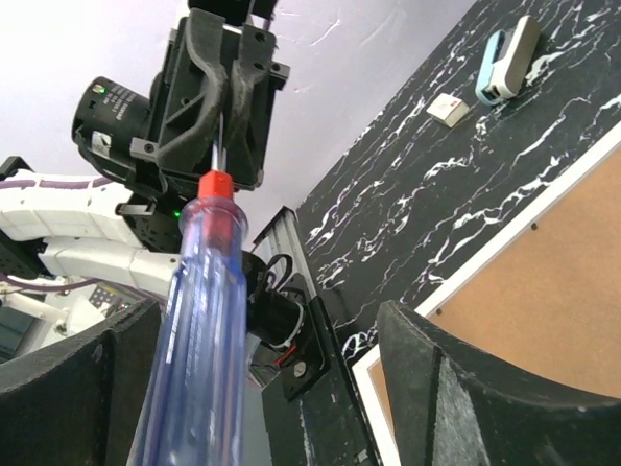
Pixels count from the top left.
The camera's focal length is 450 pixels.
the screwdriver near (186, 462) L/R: Left.
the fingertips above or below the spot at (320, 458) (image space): Above.
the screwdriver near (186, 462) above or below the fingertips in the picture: Below.
